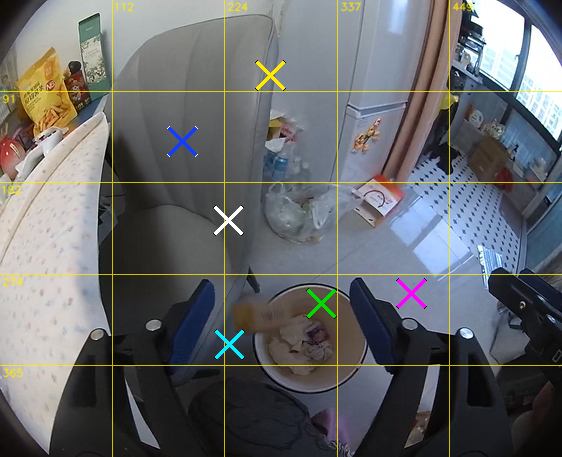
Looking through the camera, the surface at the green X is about 20.0 inches away.
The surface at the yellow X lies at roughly 9.1 inches from the camera.
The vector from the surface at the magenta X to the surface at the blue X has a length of 41.8 inches.
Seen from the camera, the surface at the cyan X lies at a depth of 27.6 inches.
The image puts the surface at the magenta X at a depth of 33.4 inches.
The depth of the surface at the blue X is 15.9 inches.
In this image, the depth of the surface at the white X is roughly 15.2 inches.
